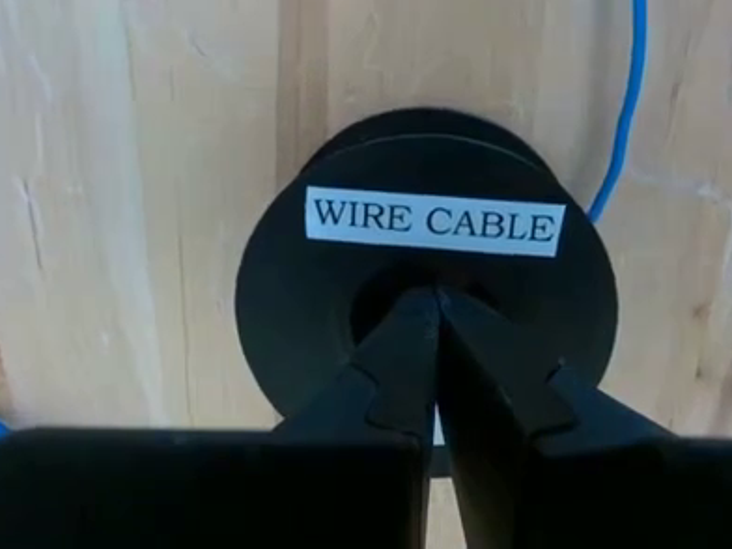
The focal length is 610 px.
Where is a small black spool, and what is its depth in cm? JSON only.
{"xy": [299, 297], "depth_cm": 11.3}
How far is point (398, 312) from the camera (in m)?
0.09
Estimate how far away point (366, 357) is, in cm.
7.6
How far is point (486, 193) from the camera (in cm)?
10.5
